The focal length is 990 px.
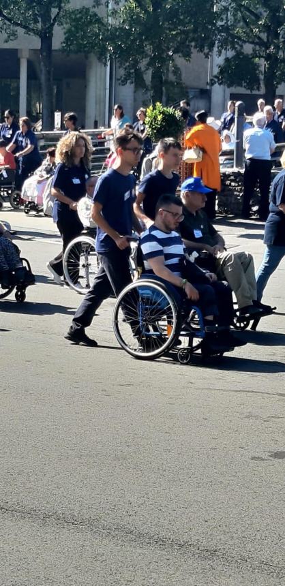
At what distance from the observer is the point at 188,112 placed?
17.2 m

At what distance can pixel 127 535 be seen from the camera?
438 cm

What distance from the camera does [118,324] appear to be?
811cm

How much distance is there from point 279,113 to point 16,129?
20.6 ft

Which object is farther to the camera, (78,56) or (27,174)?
(78,56)

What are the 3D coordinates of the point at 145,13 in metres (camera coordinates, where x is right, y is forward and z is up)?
(0.11, 35.41, 10.02)

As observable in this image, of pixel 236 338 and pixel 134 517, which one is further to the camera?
pixel 236 338

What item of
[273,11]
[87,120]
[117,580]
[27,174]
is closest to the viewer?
[117,580]

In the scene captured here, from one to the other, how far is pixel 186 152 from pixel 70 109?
113 feet

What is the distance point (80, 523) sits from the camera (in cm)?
450

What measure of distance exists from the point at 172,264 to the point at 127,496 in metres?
3.38

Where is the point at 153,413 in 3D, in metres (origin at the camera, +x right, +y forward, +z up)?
(0.07, 6.32, -0.77)

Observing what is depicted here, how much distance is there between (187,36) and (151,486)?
3257cm

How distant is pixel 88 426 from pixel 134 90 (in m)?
37.1

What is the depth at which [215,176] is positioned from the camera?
52.4 ft

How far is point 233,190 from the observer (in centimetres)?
1819

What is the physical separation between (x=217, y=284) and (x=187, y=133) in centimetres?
835

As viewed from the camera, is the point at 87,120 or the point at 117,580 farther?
the point at 87,120

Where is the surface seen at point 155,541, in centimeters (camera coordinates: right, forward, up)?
(6, 432, -109)

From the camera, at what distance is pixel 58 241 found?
594 inches

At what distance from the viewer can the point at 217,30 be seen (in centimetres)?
3562

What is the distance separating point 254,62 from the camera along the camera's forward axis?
120 ft

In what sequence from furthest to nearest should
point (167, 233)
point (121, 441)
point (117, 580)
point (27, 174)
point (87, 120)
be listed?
point (87, 120), point (27, 174), point (167, 233), point (121, 441), point (117, 580)
